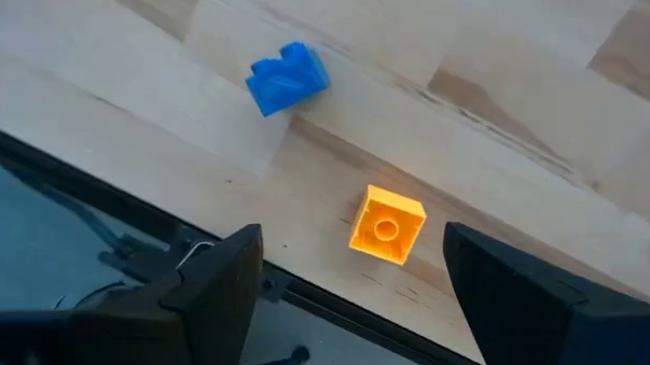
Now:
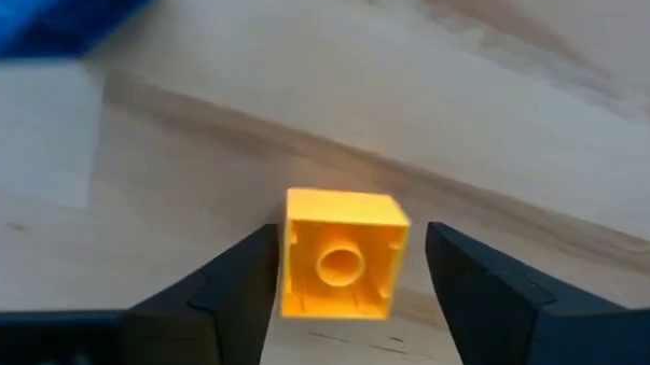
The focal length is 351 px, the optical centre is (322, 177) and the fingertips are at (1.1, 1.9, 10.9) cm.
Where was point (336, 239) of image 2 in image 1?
[388, 215]
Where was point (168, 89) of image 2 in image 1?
[320, 128]
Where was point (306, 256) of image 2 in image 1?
[370, 220]
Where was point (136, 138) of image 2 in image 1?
[298, 148]
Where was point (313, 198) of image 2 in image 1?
[380, 192]
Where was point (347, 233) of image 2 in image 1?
[394, 213]
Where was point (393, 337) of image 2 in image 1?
[409, 288]
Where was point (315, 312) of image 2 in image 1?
[366, 250]
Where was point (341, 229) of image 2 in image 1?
[391, 211]
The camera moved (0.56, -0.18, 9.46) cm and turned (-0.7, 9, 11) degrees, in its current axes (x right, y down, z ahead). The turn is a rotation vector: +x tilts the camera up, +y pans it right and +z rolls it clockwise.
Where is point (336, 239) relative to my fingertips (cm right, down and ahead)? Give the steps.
In image 1: (388, 215)
Lens distortion: small
Corrected for the turn = (388, 215) rotated by (0.7, -9, -11) degrees = (338, 202)
Disparity in y = 202 - 239 = -37 px
Pixels from centre = 202 - 177 = 25 px
Depth = (focal length * move down - pixels from centre * move ahead) / disparity = (351 * (-0.18) - 25 * 9.46) / (-37) = (-63.18 - 236.5) / (-37) = -299.68 / (-37) = 8.1 cm
Right of the camera = (x - centre x) * depth / focal length = (336 - 322) * 8.1 / 351 = 0.3 cm
Down from the camera = (y - centre y) * depth / focal length = (239 - 177) * 8.1 / 351 = 1.4 cm
From the fingertips = (right, down, depth) - fingertips = (0.3, 1.4, 8.1) - (1.1, 1.9, 10.9) = (-0.8, -0.5, -2.8) cm
Between the fingers? maybe
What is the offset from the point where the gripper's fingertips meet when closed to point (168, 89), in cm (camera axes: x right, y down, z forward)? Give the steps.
In image 1: (320, 128)
Lens distortion: small
Corrected for the turn = (320, 128) rotated by (0.7, -9, -11) degrees = (255, 129)
Disparity in x = 255 - 168 = 87 px
Pixels from centre = 255 - 322 = -67 px
Depth = (focal length * move right - pixels from centre * move ahead) / disparity = (351 * 0.56 - (-67) * 9.46) / 87 = (196.56 - (-633.82)) / 87 = 830.38 / 87 = 9.5 cm
Right of the camera = (x - centre x) * depth / focal length = (168 - 322) * 9.5 / 351 = -4.2 cm
Down from the camera = (y - centre y) * depth / focal length = (89 - 177) * 9.5 / 351 = -2.4 cm
From the fingertips = (right, down, depth) - fingertips = (-4.2, -2.4, 9.5) - (1.1, 1.9, 10.9) = (-5.3, -4.3, -1.4) cm
Between the fingers? no
